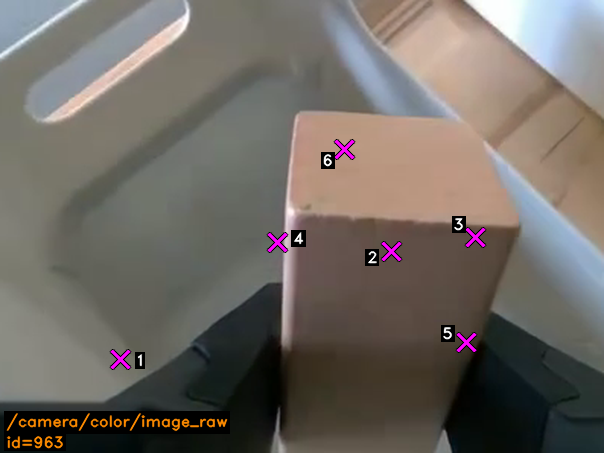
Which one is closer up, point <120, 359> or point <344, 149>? Point <344, 149>
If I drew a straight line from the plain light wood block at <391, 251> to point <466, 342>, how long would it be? 22mm
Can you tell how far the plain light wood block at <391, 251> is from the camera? 67mm
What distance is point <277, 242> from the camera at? 194mm
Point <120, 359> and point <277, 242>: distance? 72mm
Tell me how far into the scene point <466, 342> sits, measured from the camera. 76mm
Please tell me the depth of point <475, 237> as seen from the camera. 65mm
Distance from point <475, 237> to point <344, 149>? 25mm
